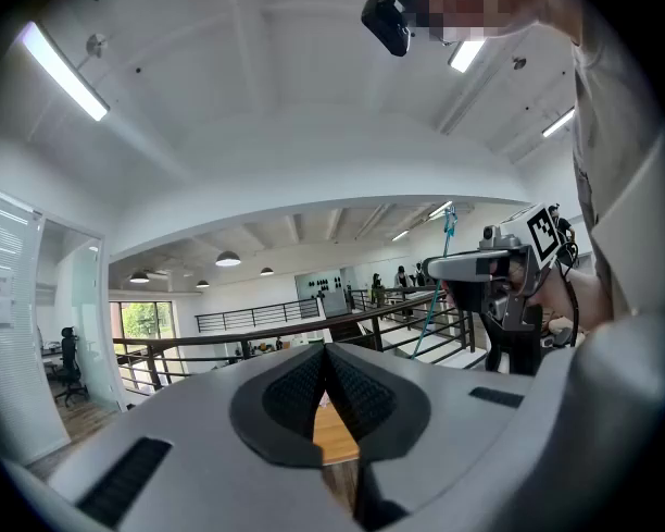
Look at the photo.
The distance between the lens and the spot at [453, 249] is 5.28 meters.
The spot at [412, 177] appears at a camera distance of 1.73 meters.
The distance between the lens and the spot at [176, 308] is 4.70 meters.
